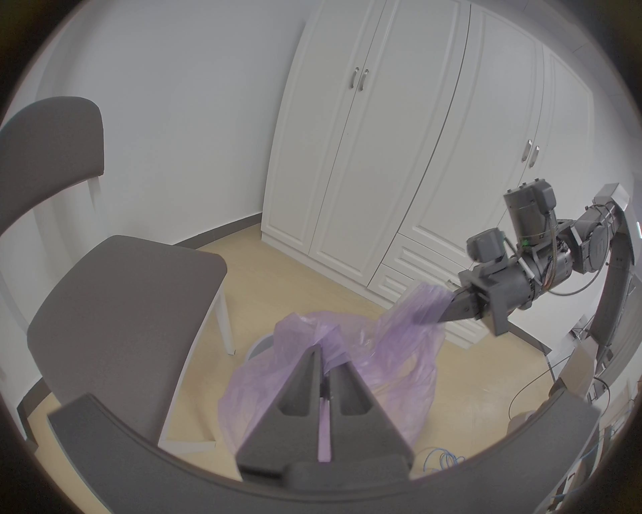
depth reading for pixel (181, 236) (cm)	82.1
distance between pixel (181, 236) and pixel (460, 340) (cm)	175.7
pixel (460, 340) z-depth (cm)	80.2
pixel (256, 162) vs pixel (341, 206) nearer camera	pixel (341, 206)
